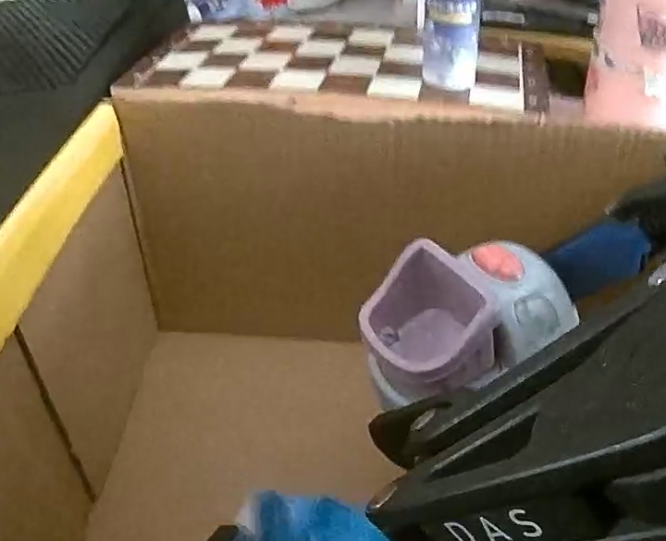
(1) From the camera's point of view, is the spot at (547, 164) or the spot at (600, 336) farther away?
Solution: The spot at (547, 164).
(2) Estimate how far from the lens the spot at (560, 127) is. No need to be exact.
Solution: 225 millimetres.
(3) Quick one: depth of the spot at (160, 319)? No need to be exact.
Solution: 301 millimetres.
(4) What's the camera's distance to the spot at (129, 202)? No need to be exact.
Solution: 259 millimetres.
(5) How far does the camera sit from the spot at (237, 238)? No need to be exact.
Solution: 269 millimetres.
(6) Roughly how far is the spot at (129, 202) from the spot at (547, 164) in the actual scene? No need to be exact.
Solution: 155 millimetres.
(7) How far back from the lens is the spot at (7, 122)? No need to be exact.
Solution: 437 millimetres.
